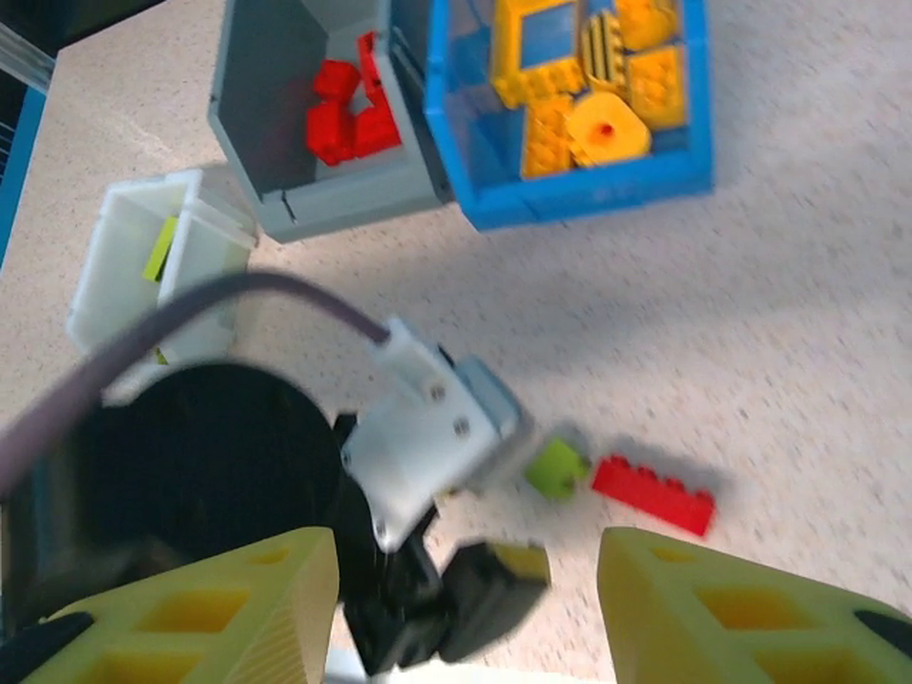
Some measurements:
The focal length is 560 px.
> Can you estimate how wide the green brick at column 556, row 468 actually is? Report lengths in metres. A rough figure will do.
My estimate is 0.03 m.
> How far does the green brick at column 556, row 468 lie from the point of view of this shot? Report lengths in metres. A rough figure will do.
Close to 0.32 m.
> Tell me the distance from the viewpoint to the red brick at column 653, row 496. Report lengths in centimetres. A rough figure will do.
It's 30 cm away.
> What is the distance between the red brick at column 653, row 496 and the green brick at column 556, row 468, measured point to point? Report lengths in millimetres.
I'd say 55 mm.
